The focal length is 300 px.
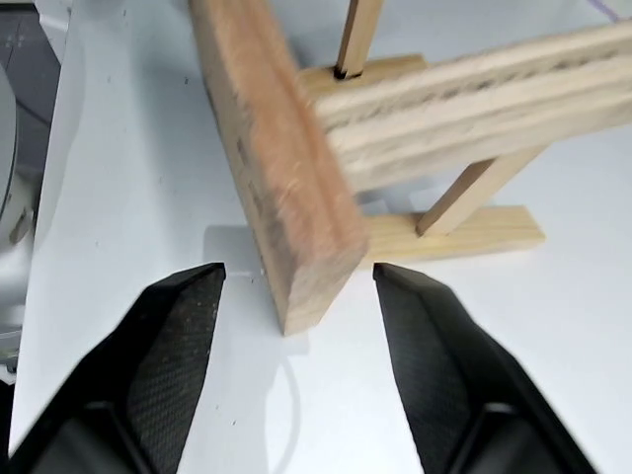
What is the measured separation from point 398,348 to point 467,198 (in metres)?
0.14

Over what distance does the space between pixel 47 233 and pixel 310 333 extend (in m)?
0.18

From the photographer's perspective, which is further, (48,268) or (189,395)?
(48,268)

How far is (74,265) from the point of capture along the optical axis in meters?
0.19

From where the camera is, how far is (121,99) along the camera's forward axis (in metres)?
0.25

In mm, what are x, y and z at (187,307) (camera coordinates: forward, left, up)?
(74, 31, -13)

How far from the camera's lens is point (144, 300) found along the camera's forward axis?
0.07 metres

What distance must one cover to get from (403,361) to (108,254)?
0.20m

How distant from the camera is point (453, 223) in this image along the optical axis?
21.2cm

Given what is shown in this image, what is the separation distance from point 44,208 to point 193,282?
198 millimetres

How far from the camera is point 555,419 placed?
2.10 inches

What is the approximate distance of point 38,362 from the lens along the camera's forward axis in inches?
6.41

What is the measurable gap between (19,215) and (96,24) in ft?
0.69

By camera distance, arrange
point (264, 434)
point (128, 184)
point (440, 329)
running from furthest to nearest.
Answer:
point (128, 184) → point (264, 434) → point (440, 329)

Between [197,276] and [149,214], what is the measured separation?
0.15m

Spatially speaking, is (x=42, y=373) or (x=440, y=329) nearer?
(x=440, y=329)

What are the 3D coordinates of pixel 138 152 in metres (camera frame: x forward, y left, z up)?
(0.230, 0.132, 0.077)

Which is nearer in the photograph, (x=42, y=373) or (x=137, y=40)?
(x=42, y=373)

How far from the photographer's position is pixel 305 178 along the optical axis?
87 mm

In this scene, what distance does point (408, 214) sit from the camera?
230 millimetres

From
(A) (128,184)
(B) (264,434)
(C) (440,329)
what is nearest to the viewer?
(C) (440,329)

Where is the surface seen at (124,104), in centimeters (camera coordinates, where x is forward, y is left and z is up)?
(24.8, 15.4, 12.4)

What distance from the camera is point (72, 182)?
0.699 ft
